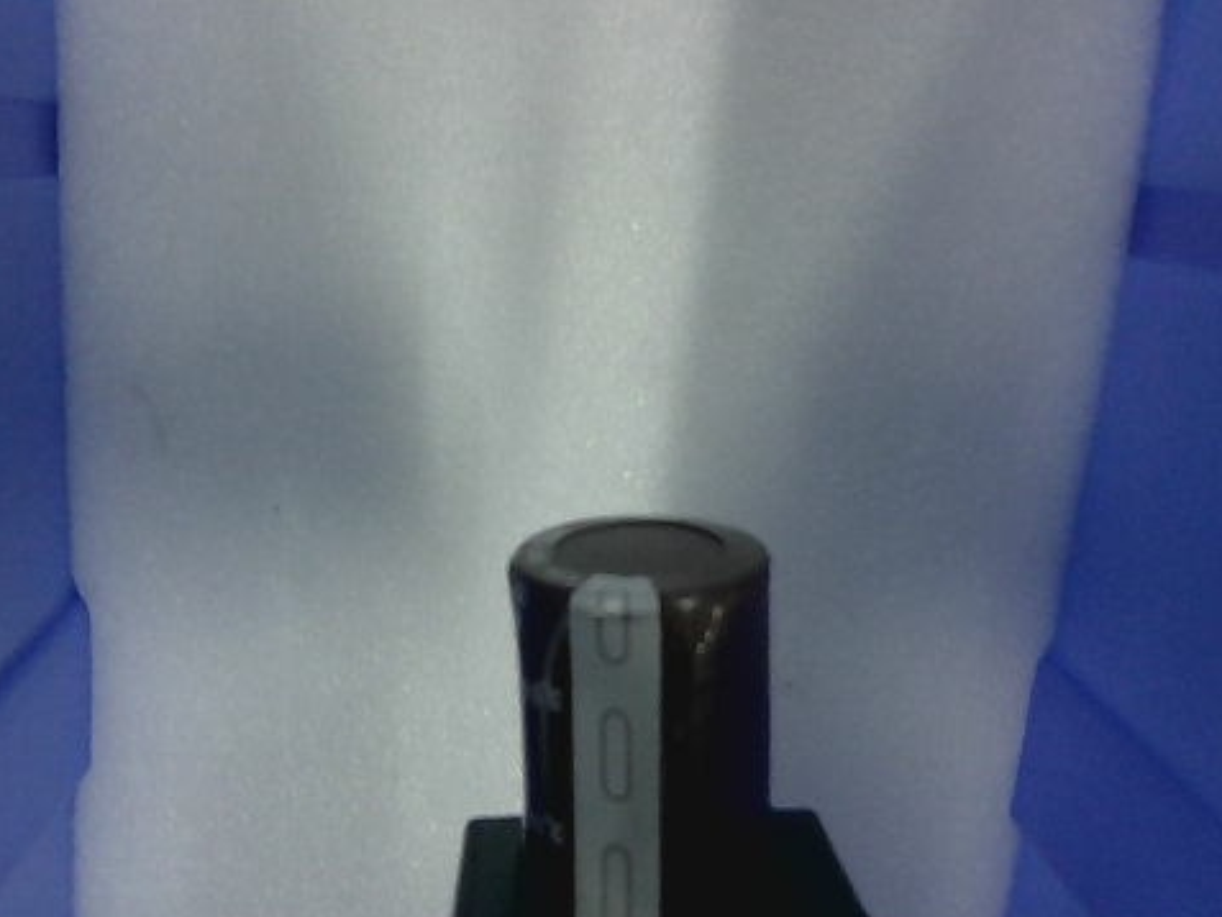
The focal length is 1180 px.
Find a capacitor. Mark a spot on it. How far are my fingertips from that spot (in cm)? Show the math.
Where the fingertips would meet: at (641, 886), depth ≈ 16.0 cm
Capacitor: at (639, 608), depth ≈ 12.5 cm
Ahead = object depth − fingertip depth = 12.5 − 16.0 = -3.5 cm
Right of the fingertips ≈ -0.3 cm
Down from the fingertips ≈ -4.2 cm
Total distance = √(ahead² + right² + down²) = √((-3.5)² + (-0.3)² + (-4.2)²) = 5.5 cm
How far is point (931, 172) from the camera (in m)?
0.20
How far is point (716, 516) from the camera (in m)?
0.21
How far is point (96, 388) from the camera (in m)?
0.20
